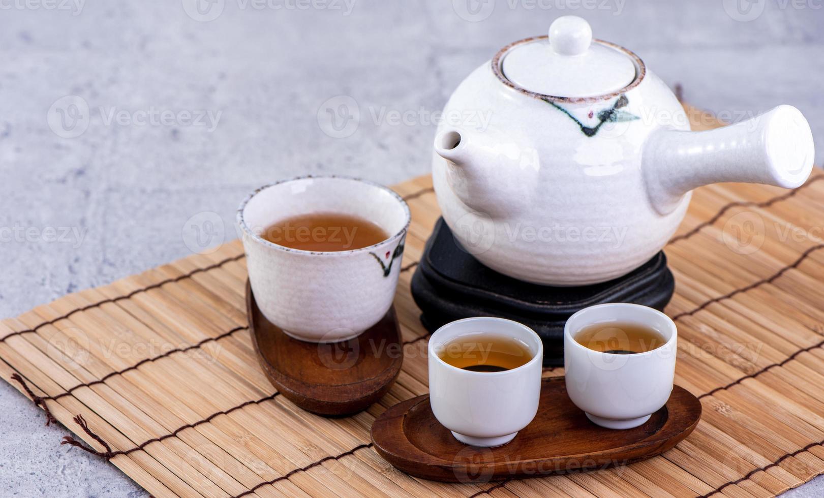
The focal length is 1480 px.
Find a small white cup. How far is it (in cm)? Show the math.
Position in the image: (323, 275)
Opposite edges: (318, 178), (330, 341)
Span in the image = √((330 − 318)² + (341 − 178)²) = 163 px
Actual span ≈ 7.4 cm
Distance from the camera = focal length × actual span ÷ span in the image = 1480 × 7.4 ÷ 163 = 67.2 cm
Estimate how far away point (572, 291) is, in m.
0.688
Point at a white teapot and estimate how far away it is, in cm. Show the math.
Position in the image: (587, 157)
Opposite edges: (432, 167), (812, 144)
Span in the image = √((812 − 432)² + (167 − 144)²) = 381 px
Actual span ≈ 16.6 cm
Distance from the camera = focal length × actual span ÷ span in the image = 1480 × 16.6 ÷ 381 = 64.5 cm
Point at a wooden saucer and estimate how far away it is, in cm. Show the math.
Position in the image: (532, 443)
Opposite edges: (376, 448), (695, 424)
Span in the image = √((695 − 376)² + (448 − 424)²) = 320 px
Actual span ≈ 13.5 cm
Distance from the camera = focal length × actual span ÷ span in the image = 1480 × 13.5 ÷ 320 = 62.4 cm
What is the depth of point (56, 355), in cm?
69.8
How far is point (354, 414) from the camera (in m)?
0.665
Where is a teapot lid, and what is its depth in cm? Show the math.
Position in the image: (567, 63)
Opposite edges: (493, 62), (643, 65)
Span in the image = √((643 − 493)² + (65 − 62)²) = 150 px
Actual span ≈ 6.7 cm
Distance from the camera = focal length × actual span ÷ span in the image = 1480 × 6.7 ÷ 150 = 66.1 cm
